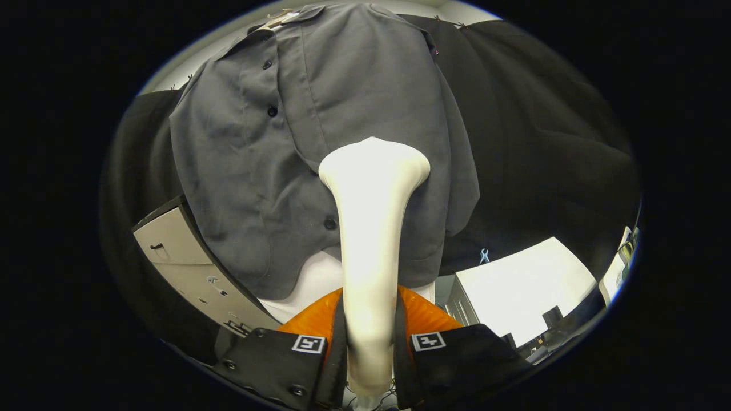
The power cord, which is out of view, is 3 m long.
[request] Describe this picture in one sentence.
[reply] A gripper with orange and black fingers holds a white handheld tool with a flared head in front of a hanging dark grey button-up shirt, with black fabric behind it.
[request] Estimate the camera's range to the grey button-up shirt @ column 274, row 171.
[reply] 209 mm
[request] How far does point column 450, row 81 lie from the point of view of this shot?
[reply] 642 mm
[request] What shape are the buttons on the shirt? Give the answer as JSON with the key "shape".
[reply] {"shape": "round"}
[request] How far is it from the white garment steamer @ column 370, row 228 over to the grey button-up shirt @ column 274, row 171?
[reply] 163 mm
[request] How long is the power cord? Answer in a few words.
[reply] 3 m long
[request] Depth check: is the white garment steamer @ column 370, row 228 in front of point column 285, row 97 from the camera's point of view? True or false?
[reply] true
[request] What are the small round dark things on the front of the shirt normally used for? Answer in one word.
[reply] Fastening
